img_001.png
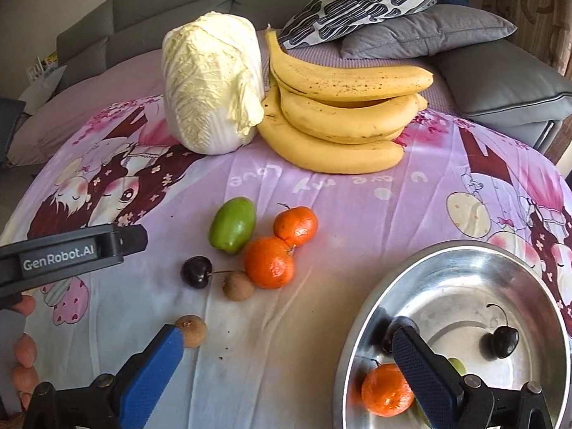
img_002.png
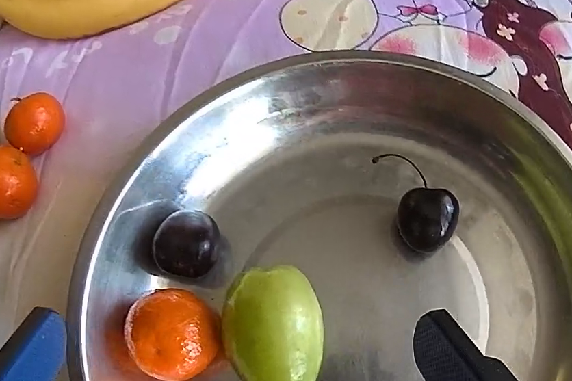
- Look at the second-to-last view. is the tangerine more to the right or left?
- Right.
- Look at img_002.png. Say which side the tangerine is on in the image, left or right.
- Left.
